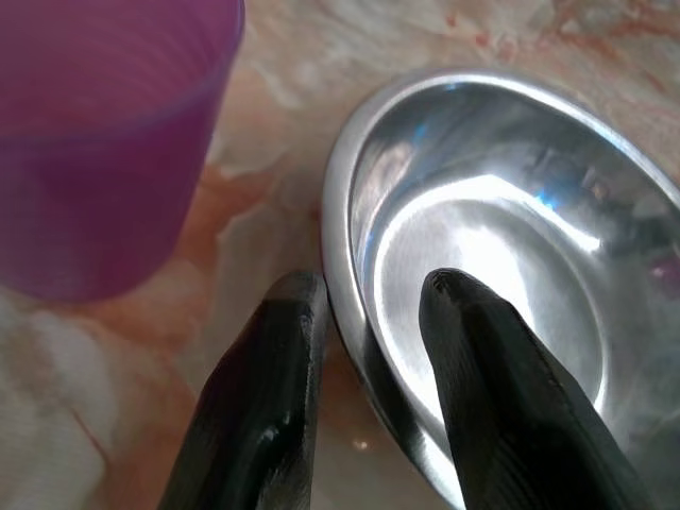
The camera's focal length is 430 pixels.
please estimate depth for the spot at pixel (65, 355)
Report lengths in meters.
I'd say 0.117 meters.

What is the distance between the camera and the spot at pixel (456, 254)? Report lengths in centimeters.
Approximately 18.1 centimeters.

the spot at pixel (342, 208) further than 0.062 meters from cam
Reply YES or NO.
YES

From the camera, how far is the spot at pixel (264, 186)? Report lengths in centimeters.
Looks like 16.5 centimeters.

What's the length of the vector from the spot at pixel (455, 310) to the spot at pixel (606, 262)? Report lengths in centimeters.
My estimate is 15.0 centimeters.

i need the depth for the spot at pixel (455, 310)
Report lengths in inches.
Depth: 3.2 inches.

